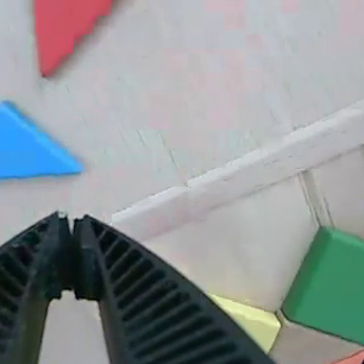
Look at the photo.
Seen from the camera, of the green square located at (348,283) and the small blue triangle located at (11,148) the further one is the green square.
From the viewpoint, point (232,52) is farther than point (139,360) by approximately 3.8 in.
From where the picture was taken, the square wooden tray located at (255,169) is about 7.7 in away.
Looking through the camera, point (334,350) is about 8.6 in away.
